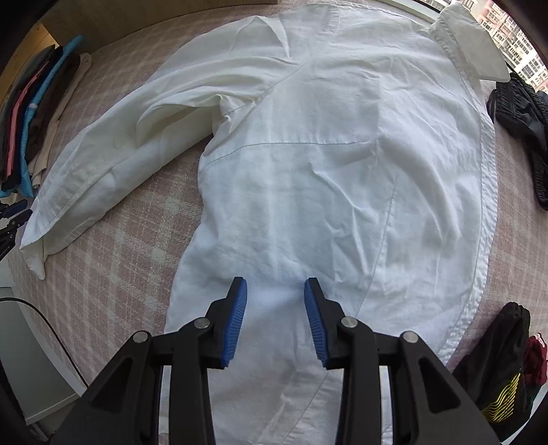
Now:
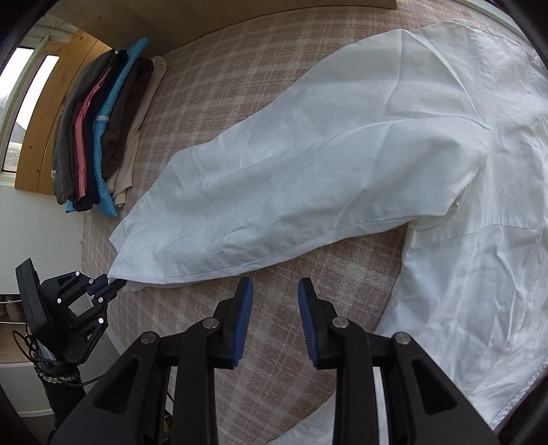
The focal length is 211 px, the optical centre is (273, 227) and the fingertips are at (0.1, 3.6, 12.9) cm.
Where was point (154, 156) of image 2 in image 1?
[64, 140]
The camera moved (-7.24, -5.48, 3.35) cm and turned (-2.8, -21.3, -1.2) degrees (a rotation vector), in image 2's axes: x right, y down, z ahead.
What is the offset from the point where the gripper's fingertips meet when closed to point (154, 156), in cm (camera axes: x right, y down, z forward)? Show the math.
Same point in image 1: (64, 140)
Lens distortion: too large to triangulate
Depth ≈ 24.0 cm
Right of the camera ≈ -15.9 cm
Down from the camera ≈ -9.6 cm
From the fingertips = (right, down, depth) - fingertips = (-15.9, -9.6, 24.0) - (0.1, 3.6, 12.9) = (-16.0, -13.2, 11.1) cm
Would the fingertips close on that exact spot? no
